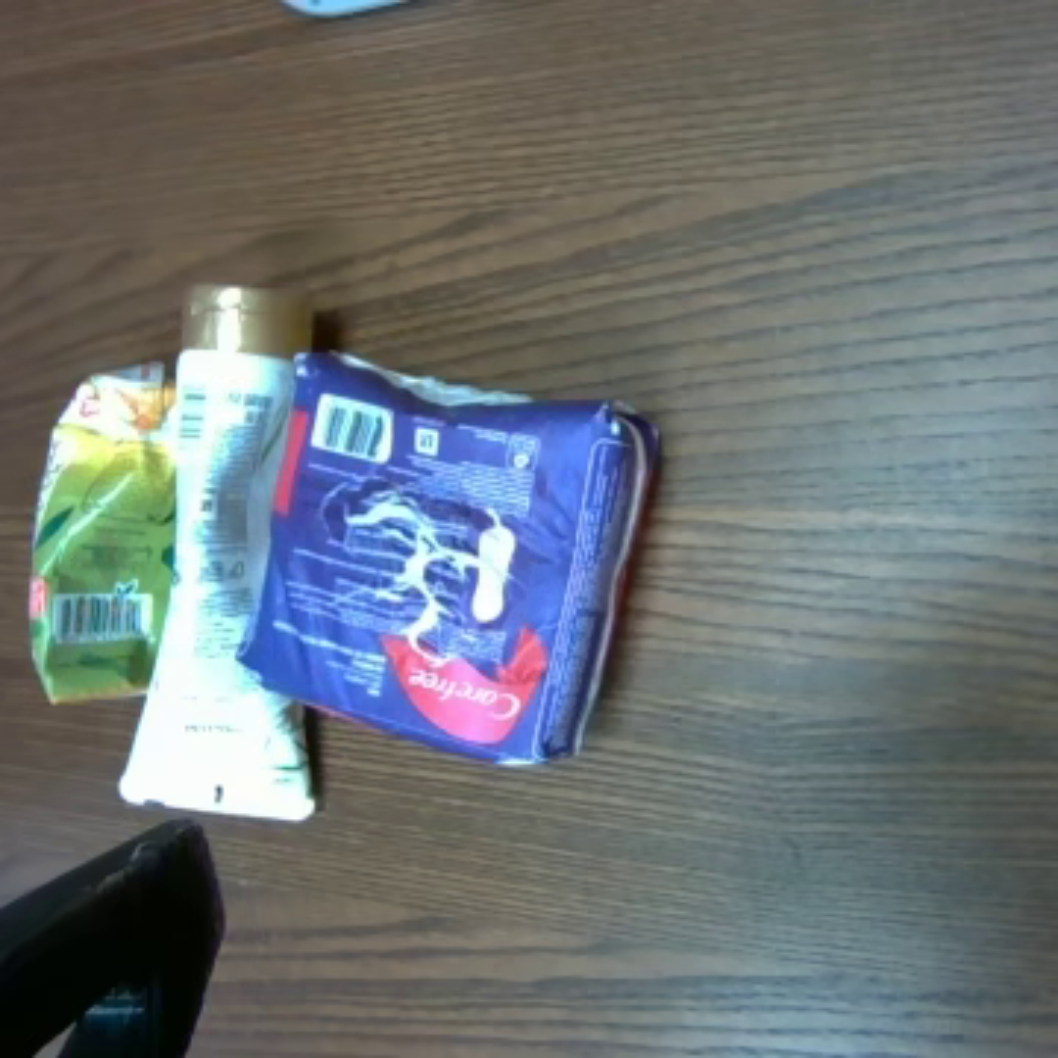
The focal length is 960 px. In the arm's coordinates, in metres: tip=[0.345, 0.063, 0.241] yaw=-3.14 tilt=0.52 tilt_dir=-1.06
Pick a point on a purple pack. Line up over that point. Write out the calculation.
Purple pack: at (462, 495)
Going straight down, the gripper lands at: (867, 639)
Offset right in the image ≈ -0.129 m
Offset up in the image ≈ 0.049 m
Image right, in the arm's axes = (cos(yaw), sin(yaw)) = (cos(-3.14), sin(-3.14)) = (-1.000, -0.002)
Image up, in the arm's axes = (-sin(yaw), cos(yaw)) = (0.002, -1.000)
Move = offset right × image right + offset up × image up = -0.129 × (-1.000, -0.002) + 0.049 × (0.002, -1.000) = (0.129, -0.049) m
New position = tip + move = (0.345, 0.063) + (0.129, -0.049) = (0.474, 0.014) m
Length of the move = √(0.129² + (-0.049)²) = 0.138 m
Lined up already (within 0.02 m)? 0.138 ≥ 0.02, so no
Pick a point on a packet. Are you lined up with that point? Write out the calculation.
Packet: at (104, 504)
Going straight down, the gripper lands at: (867, 639)
Offset right in the image ≈ -0.288 m
Offset up in the image ≈ 0.046 m
Image right, in the arm's axes = (cos(yaw), sin(yaw)) = (cos(-3.14), sin(-3.14)) = (-1.000, -0.002)
Image up, in the arm's axes = (-sin(yaw), cos(yaw)) = (0.002, -1.000)
Move = offset right × image right + offset up × image up = -0.288 × (-1.000, -0.002) + 0.046 × (0.002, -1.000) = (0.288, -0.045) m
New position = tip + move = (0.345, 0.063) + (0.288, -0.045) = (0.633, 0.018) m
Length of the move = √(0.288² + (-0.045)²) = 0.291 m
Lined up (within 0.02 m)? 0.291 ≥ 0.02, so no
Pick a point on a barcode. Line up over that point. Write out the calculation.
Barcode: at (98, 618)
Going straight down, the gripper lands at: (867, 639)
Offset right in the image ≈ -0.292 m
Offset up in the image ≈ 0.001 m
Image right, in the arm's axes = (cos(yaw), sin(yaw)) = (cos(-3.14), sin(-3.14)) = (-1.000, -0.002)
Image up, in the arm's axes = (-sin(yaw), cos(yaw)) = (0.002, -1.000)
Move = offset right × image right + offset up × image up = -0.292 × (-1.000, -0.002) + 0.001 × (0.002, -1.000) = (0.292, 0.000) m
New position = tip + move = (0.345, 0.063) + (0.292, 0.000) = (0.637, 0.063) m
Length of the move = √(0.292² + 0.000²) = 0.292 m
Lined up already (within 0.02 m)? 0.292 ≥ 0.02, so no
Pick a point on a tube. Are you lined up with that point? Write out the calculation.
Tube: at (221, 753)
Going straight down, the gripper lands at: (867, 639)
Offset right in the image ≈ -0.250 m
Offset up in the image ≈ -0.053 m
Image right, in the arm's axes = (cos(yaw), sin(yaw)) = (cos(-3.14), sin(-3.14)) = (-1.000, -0.002)
Image up, in the arm's axes = (-sin(yaw), cos(yaw)) = (0.002, -1.000)
Move = offset right × image right + offset up × image up = -0.250 × (-1.000, -0.002) + (-0.053) × (0.002, -1.000) = (0.250, 0.053) m
New position = tip + move = (0.345, 0.063) + (0.250, 0.053) = (0.595, 0.116) m
Length of the move = √(0.250² + 0.053²) = 0.256 m
Lined up (within 0.02 m)? 0.256 ≥ 0.02, so no
